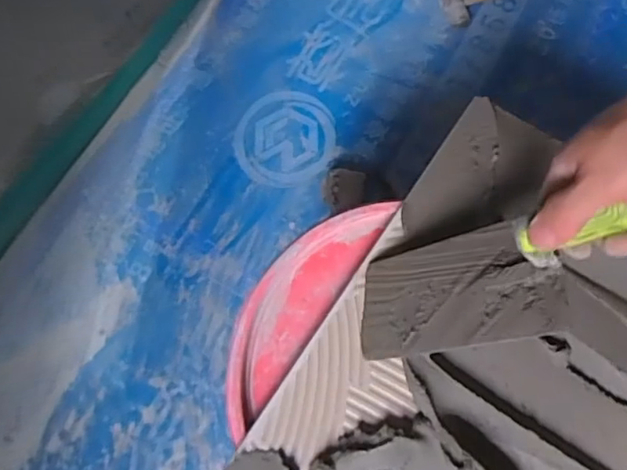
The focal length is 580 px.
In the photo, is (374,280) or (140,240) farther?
(140,240)

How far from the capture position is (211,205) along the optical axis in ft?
3.113

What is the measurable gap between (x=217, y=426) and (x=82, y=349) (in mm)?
226

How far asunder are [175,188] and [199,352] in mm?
254

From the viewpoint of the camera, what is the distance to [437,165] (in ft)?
1.814

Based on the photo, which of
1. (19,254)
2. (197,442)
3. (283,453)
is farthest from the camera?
(19,254)

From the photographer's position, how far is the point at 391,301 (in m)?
0.502

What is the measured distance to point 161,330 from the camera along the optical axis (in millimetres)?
920

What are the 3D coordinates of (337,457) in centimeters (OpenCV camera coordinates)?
(2.3, 17.8, 50.1)

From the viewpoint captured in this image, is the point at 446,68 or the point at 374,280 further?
the point at 446,68

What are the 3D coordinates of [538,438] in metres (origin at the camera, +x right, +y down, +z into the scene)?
(0.186, 0.166, 0.476)

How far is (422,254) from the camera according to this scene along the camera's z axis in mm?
498

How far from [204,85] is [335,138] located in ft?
0.801

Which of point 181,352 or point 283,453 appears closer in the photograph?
point 283,453

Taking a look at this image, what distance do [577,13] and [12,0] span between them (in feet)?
2.797

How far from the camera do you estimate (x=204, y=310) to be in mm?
915

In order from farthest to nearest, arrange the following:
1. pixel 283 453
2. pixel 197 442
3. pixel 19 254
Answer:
pixel 19 254 > pixel 197 442 > pixel 283 453

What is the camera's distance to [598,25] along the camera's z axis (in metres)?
0.905

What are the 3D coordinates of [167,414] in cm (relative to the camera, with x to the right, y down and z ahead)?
(-19.6, 24.5, 89.3)

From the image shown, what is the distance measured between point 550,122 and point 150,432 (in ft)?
2.458

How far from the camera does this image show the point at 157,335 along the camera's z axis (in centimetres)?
91.9

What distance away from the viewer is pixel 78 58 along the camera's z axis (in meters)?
0.900

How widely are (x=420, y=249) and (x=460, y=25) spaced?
0.584 metres
